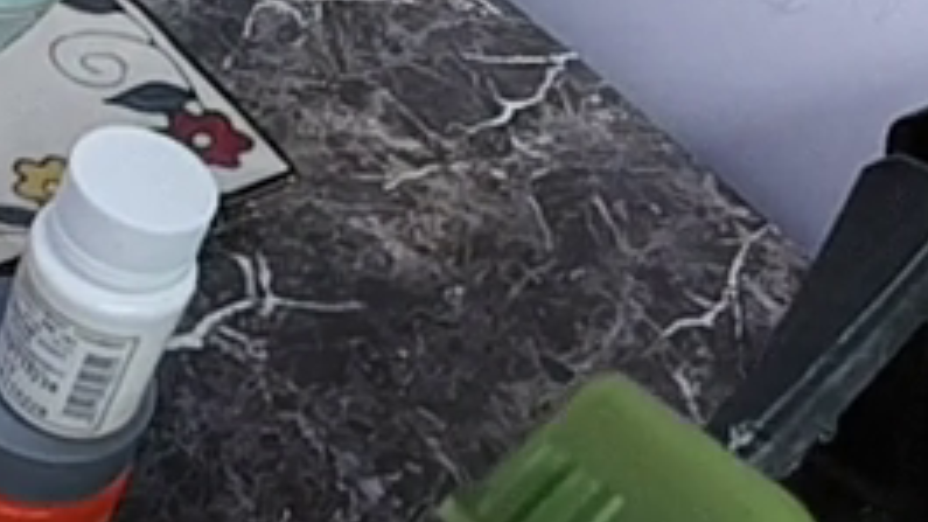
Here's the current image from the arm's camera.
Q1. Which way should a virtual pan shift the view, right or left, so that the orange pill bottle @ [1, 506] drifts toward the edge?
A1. Right.

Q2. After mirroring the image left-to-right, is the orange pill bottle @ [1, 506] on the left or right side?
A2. Right.

